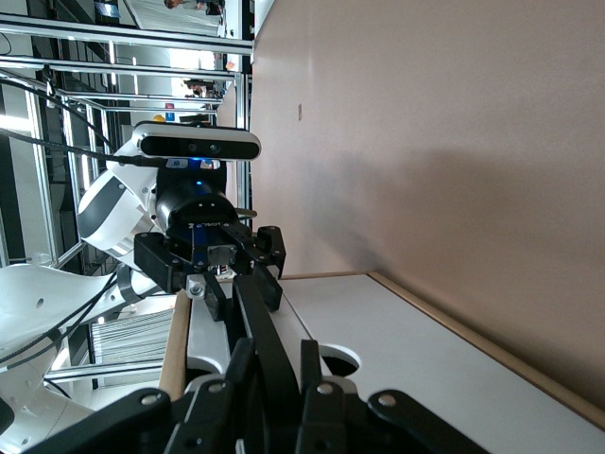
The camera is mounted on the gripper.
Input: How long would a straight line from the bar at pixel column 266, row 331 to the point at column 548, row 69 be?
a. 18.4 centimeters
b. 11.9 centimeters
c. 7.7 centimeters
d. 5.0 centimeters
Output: a. 18.4 centimeters
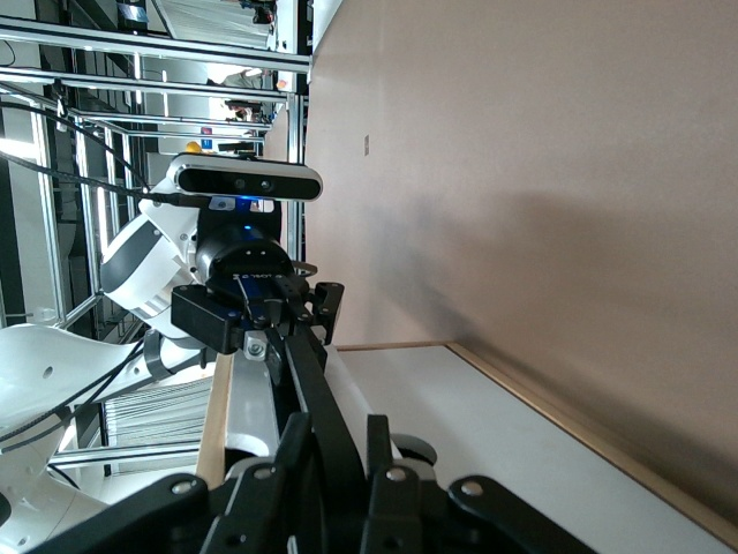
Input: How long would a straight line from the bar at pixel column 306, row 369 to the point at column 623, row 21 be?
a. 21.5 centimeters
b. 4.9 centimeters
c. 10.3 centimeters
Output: a. 21.5 centimeters
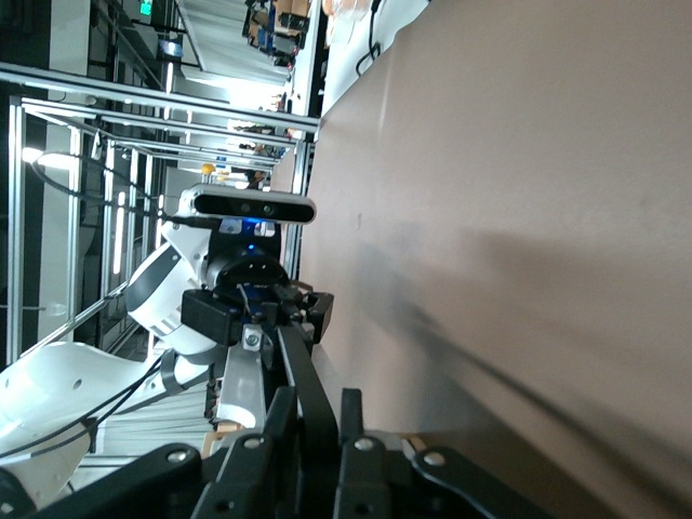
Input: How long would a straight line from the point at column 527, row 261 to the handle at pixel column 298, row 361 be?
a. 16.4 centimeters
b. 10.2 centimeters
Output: a. 16.4 centimeters
